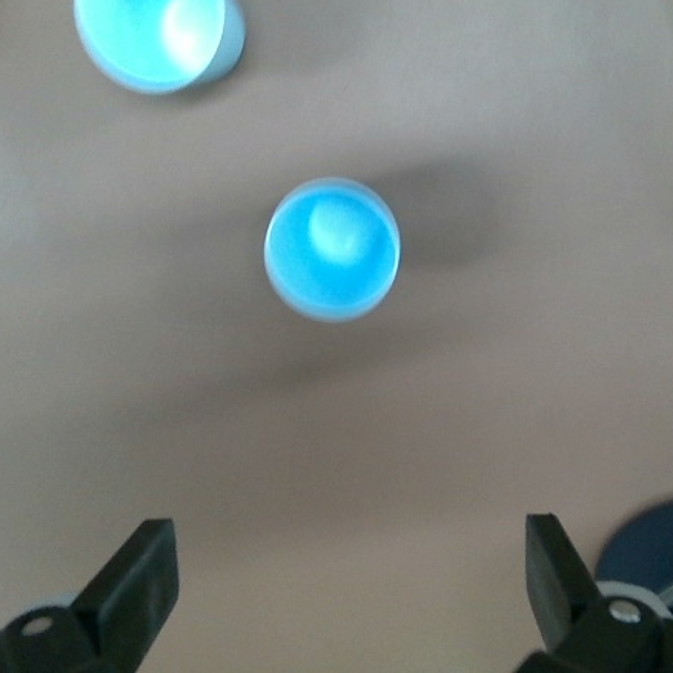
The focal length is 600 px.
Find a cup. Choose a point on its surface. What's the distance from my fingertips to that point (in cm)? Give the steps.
Where the fingertips would meet: pixel (353, 523), depth ~ 16.4 cm
Cup: pixel (332, 235), depth ~ 40.7 cm
Forward = object depth - fingertip depth = 40.7 - 16.4 = 24.3 cm
Right of the fingertips ~ -3.0 cm
Down from the fingertips ~ -10.8 cm
Total distance = sqrt(forward**2 + right**2 + down**2) = sqrt(24.3**2 + (-3.0)**2 + (-10.8)**2) = 26.8 cm
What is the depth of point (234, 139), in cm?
40.1
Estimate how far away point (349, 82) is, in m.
0.387
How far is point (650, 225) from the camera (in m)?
0.408
